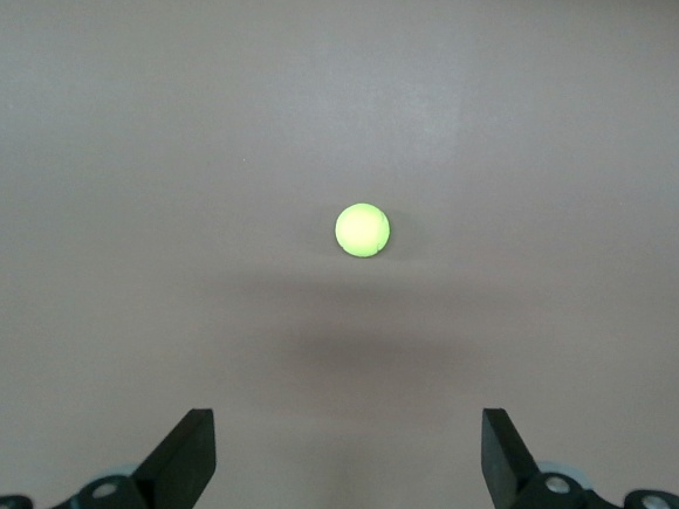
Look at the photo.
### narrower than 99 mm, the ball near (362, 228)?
yep

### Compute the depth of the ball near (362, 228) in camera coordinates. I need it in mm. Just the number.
541

